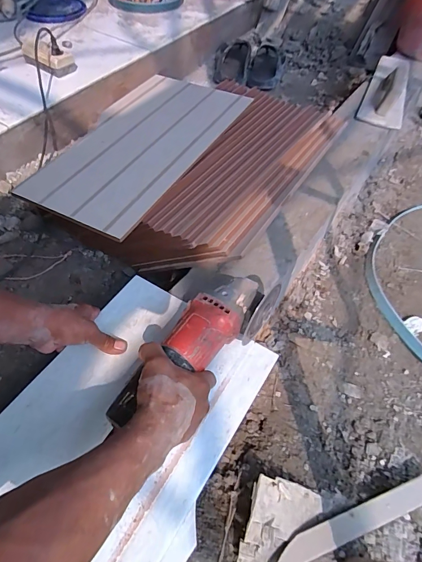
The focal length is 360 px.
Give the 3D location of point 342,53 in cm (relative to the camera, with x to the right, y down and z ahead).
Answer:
(43.2, -78.4, 139.3)

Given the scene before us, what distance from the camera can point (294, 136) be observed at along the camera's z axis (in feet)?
2.548

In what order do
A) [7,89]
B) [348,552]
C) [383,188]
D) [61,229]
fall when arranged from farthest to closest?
[383,188], [7,89], [61,229], [348,552]

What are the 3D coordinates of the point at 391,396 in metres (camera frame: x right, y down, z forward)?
(0.290, 0.200, 0.638)

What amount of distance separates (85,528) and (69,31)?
51.81 inches

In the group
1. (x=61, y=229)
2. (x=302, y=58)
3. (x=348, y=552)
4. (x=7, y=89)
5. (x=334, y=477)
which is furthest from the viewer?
(x=302, y=58)

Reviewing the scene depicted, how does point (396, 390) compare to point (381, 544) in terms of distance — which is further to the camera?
point (396, 390)

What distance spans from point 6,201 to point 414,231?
954mm

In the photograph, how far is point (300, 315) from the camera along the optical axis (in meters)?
0.701

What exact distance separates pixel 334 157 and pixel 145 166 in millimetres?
445

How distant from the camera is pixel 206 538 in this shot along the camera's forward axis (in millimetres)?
444

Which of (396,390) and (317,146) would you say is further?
(317,146)

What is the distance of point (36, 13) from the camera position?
3.762ft

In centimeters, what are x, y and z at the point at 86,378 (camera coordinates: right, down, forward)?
(-17.1, 13.3, 44.2)

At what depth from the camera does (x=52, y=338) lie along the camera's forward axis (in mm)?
407

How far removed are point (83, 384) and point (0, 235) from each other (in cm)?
46.4

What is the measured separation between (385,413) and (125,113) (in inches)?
29.47

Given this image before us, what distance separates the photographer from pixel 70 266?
0.683 meters

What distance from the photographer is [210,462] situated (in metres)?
0.400

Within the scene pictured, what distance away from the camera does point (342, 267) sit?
2.680 ft

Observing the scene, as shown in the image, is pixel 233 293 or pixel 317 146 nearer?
pixel 233 293

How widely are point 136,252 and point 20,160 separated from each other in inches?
15.94

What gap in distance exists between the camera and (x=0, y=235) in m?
0.712
